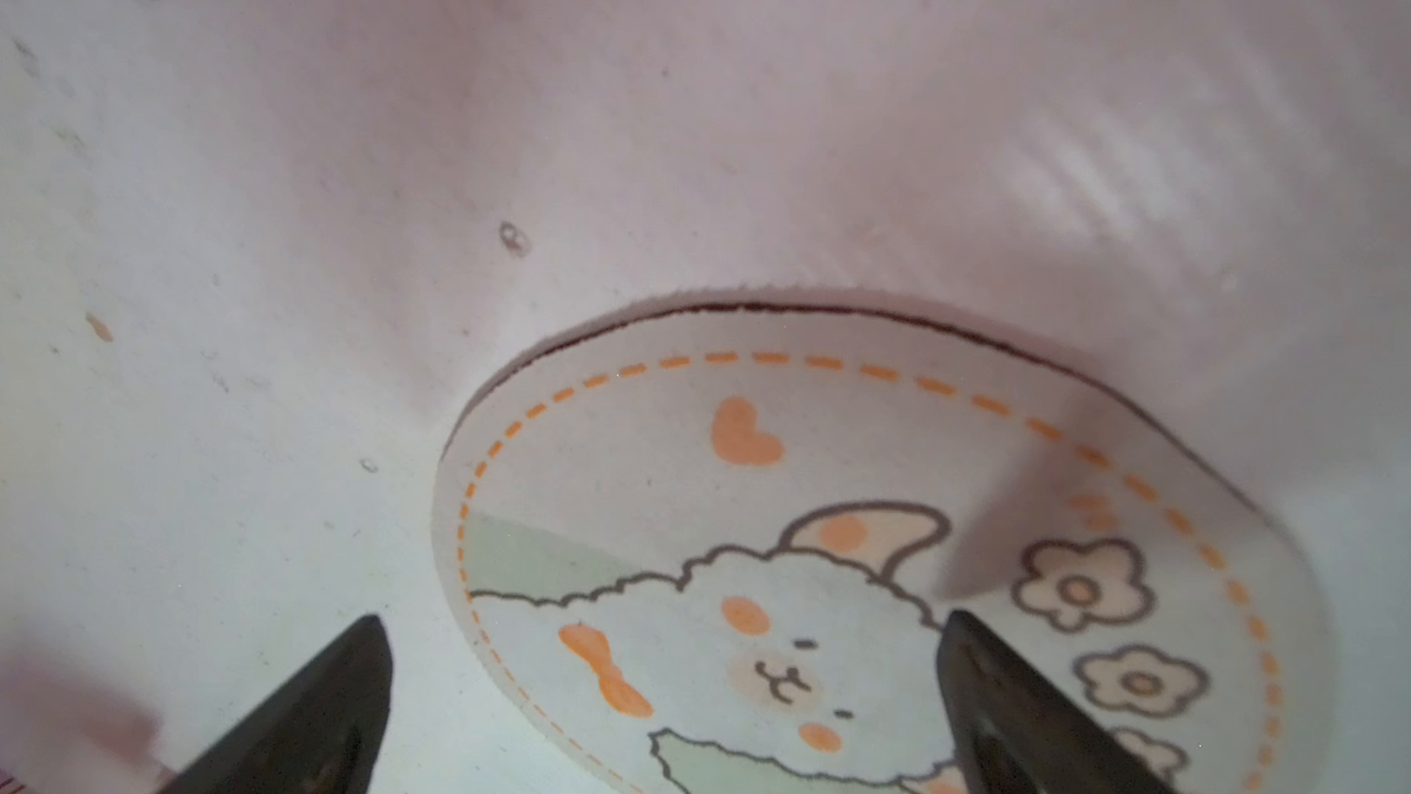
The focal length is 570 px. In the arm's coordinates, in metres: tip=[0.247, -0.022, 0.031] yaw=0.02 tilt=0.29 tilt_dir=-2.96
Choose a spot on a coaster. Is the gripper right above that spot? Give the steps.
Coaster: at (732, 494)
Going straight down, the gripper lands at: (711, 541)
Error right in the picture ~ 0.003 m
Error up in the picture ~ 0.013 m
Picture right, in the arm's axes = (cos(yaw), sin(yaw)) = (cos(0.02), sin(0.02)) = (1.000, 0.020)
Picture up, in the arm's axes = (-sin(yaw), cos(yaw)) = (-0.020, 1.000)
Move = error right * picture right + error up * picture up = 0.003 * (1.000, 0.020) + 0.013 * (-0.020, 1.000) = (0.003, 0.013) m
Goal = tip + move = (0.247, -0.022) + (0.003, 0.013) = (0.250, -0.009) m
Length of the move = sqrt(0.003**2 + 0.013**2) = 0.013 m
Lined up (within 0.02 m)? 0.013 < 0.02, so yes
